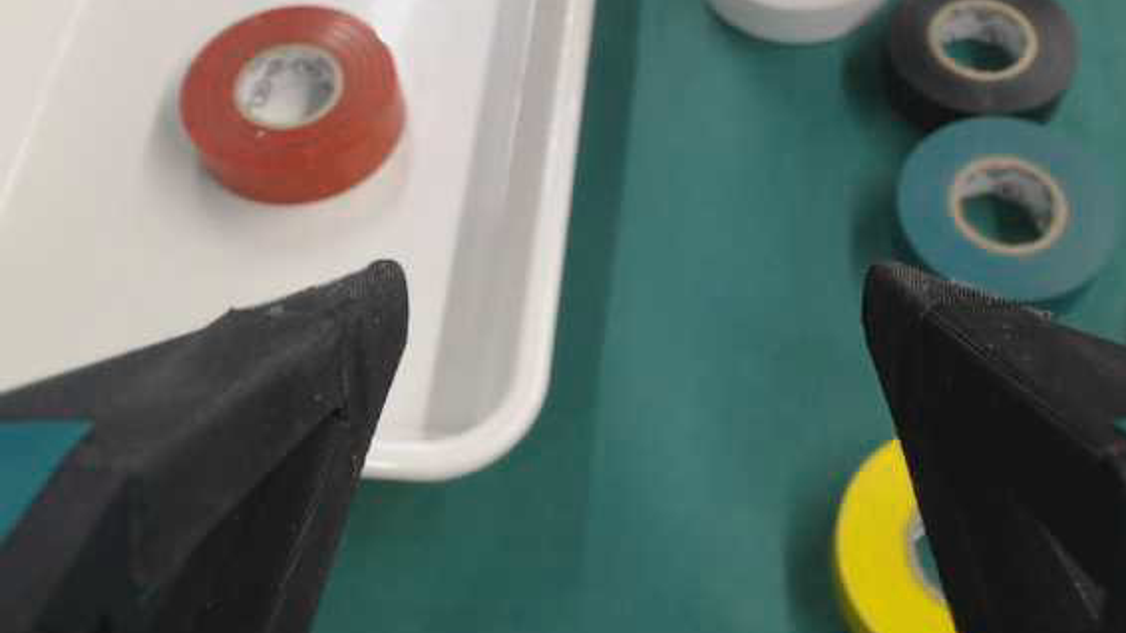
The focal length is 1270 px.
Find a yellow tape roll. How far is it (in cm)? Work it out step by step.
Position in the image: (900, 618)
Edge pixels: (839, 581), (915, 558)
Span in the image = √((915 − 839)² + (581 − 558)²) = 79 px
Real span ≈ 2.3 cm
Distance from the camera = focal length × real span ÷ span in the image = 1270 × 2.3 ÷ 79 = 37.0 cm
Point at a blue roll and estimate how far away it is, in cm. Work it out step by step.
Position in the image: (1019, 160)
Edge pixels: (904, 170), (1115, 243)
Span in the image = √((1115 − 904)² + (243 − 170)²) = 223 px
Real span ≈ 7.0 cm
Distance from the camera = focal length × real span ÷ span in the image = 1270 × 7.0 ÷ 223 = 39.9 cm
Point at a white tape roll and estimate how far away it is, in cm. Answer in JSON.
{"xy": [780, 0], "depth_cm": 46.3}
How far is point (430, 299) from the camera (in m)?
0.417
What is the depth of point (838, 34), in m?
0.475
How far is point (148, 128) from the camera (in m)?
0.457
